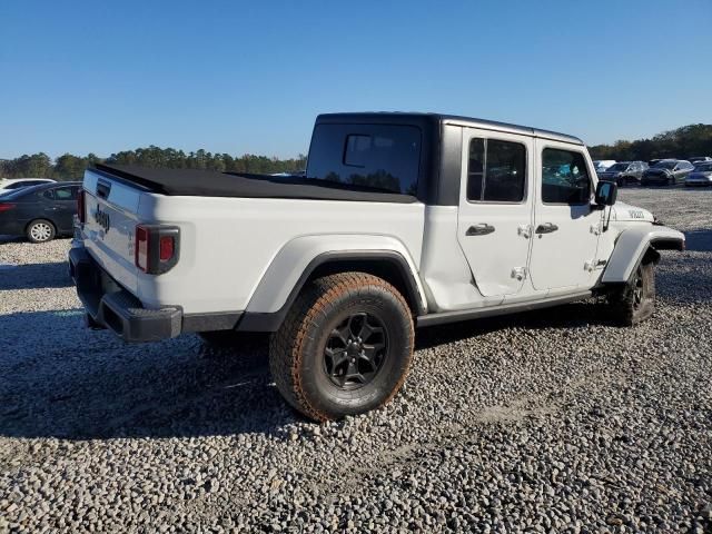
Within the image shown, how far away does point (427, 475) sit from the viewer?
2.84 m

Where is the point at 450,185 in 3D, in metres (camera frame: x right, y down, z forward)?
(0.64, -0.55, 3.70)

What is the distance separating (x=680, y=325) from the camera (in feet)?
18.6

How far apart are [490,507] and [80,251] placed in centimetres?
323

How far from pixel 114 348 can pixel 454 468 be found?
10.3 ft

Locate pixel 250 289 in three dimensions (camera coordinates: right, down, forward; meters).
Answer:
(-0.58, 0.13, 3.01)

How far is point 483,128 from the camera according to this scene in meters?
3.94

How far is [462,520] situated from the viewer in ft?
8.16

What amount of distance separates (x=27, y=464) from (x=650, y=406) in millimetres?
3832

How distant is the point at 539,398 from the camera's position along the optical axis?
385 cm

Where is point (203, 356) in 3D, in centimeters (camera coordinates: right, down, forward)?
(-126, 74, 450)

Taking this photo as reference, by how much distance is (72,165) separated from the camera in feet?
99.8

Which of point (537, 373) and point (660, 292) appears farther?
point (660, 292)

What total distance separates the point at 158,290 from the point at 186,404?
1.16m

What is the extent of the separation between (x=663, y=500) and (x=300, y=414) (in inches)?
78.8

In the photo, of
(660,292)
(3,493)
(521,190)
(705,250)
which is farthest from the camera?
(705,250)

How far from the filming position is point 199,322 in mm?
2918

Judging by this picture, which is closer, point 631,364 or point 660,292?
point 631,364

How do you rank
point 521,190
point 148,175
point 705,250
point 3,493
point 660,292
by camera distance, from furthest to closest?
1. point 705,250
2. point 660,292
3. point 521,190
4. point 148,175
5. point 3,493

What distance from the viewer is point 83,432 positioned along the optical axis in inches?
128

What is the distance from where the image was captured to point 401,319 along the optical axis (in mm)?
3467

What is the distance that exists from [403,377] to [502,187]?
163 cm

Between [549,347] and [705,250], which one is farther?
[705,250]
